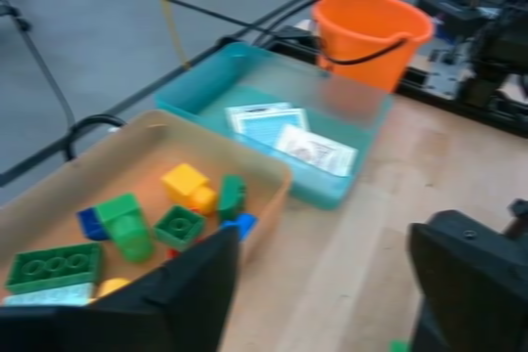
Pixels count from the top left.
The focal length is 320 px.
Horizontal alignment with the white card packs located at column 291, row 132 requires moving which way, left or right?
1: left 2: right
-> 1
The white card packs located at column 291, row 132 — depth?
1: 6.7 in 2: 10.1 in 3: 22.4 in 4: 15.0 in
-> 4
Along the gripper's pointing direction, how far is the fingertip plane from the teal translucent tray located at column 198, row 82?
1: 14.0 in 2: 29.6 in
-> 1
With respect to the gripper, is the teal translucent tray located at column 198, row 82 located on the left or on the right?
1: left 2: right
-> 1
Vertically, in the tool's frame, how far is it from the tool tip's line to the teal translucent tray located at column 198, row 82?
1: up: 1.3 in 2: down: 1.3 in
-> 1
